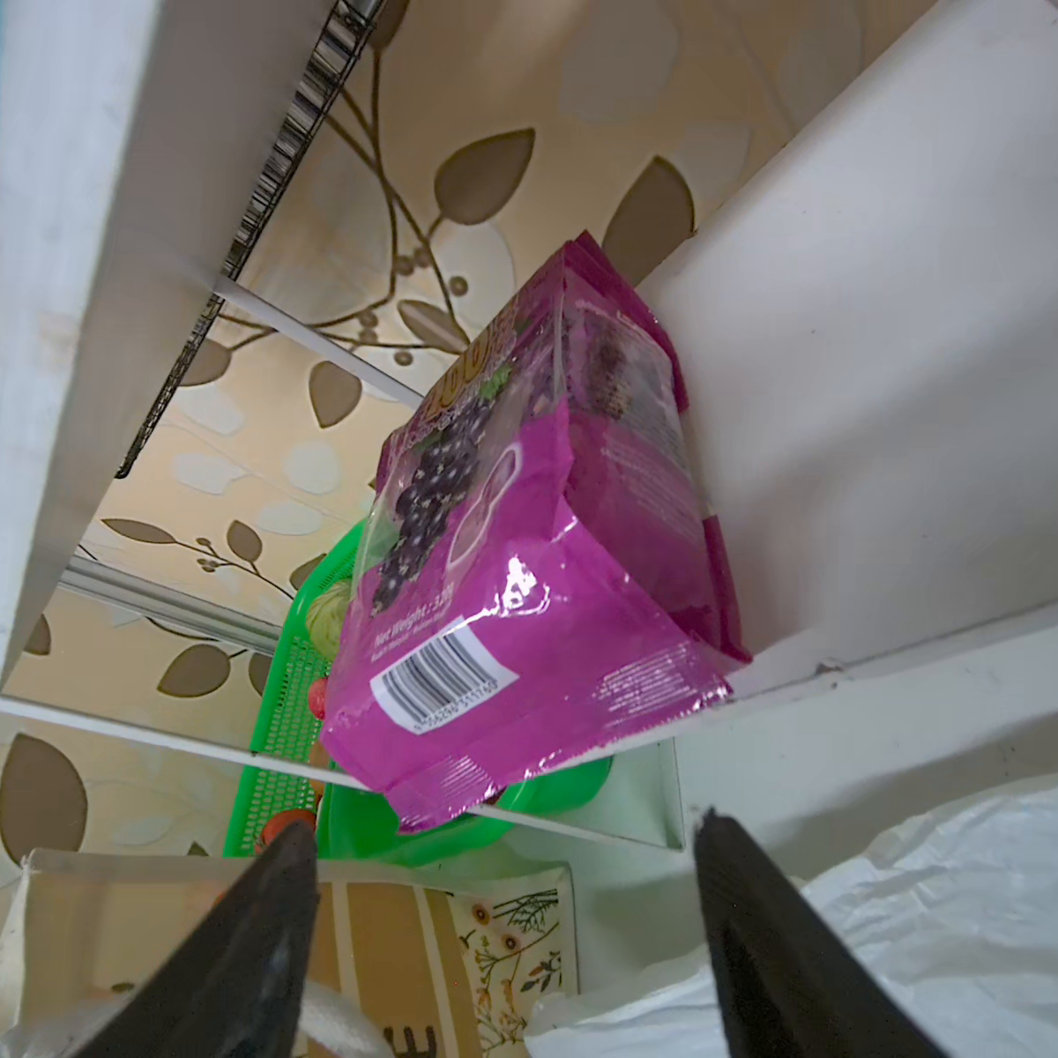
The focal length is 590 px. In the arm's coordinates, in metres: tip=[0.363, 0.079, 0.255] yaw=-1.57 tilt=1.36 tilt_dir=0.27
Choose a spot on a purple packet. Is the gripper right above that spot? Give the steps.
Purple packet: pixel (543, 622)
Going straight down, the gripper lands at: (1011, 981)
Gap right in the picture ≈ -0.009 m
Gap up in the picture ≈ 0.054 m
Picture right, in the arm's axes = (cos(yaw), sin(yaw)) = (cos(-1.57), sin(-1.57)) = (0.001, -1.000)
Picture up, in the arm's axes = (-sin(yaw), cos(yaw)) = (1.000, 0.001)
Move = gap right · picture right + gap up · picture up = -0.009 · (0.001, -1.000) + 0.054 · (1.000, 0.001) = (0.054, 0.009) m
Goal = tip + move = (0.363, 0.079) + (0.054, 0.009) = (0.417, 0.088) m
Length of the move = √(0.054² + 0.009²) = 0.055 m
Lined up (within 0.02 m)? 0.055 ≥ 0.02, so no
